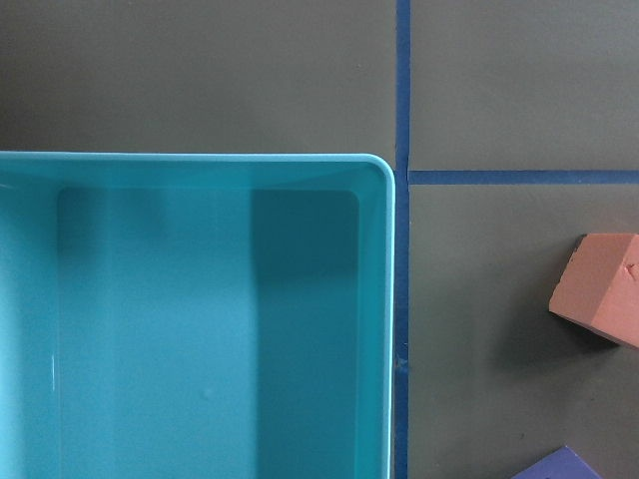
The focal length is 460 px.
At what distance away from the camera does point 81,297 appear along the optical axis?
339mm

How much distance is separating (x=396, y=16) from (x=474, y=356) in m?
0.251

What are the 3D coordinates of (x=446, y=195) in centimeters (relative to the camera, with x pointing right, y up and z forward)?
(9.1, 3.4, 33.4)

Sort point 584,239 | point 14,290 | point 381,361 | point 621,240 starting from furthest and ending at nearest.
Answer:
point 584,239 > point 14,290 > point 621,240 > point 381,361

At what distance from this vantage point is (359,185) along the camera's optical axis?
306mm

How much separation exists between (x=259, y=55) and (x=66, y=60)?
0.458 ft

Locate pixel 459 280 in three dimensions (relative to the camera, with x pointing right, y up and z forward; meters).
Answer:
(0.101, -0.028, 0.336)

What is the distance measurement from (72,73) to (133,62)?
4.5 cm

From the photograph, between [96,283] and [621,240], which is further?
[96,283]

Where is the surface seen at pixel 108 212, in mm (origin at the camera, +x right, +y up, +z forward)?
(-153, 22, 337)

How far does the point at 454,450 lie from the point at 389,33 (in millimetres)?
306

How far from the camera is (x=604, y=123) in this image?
1.081 feet

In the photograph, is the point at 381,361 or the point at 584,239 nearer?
the point at 381,361

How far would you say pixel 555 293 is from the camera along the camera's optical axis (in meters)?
0.332

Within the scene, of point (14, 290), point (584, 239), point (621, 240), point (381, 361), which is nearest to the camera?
point (381, 361)

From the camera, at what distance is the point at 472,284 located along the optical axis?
336mm

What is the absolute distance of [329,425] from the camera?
340 millimetres

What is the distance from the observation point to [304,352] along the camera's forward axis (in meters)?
0.339

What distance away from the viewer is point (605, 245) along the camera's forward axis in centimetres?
30.0

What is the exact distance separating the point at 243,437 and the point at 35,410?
0.487 ft

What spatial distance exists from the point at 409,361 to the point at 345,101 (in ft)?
0.637

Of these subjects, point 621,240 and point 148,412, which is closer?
point 621,240

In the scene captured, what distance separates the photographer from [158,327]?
33.9 centimetres
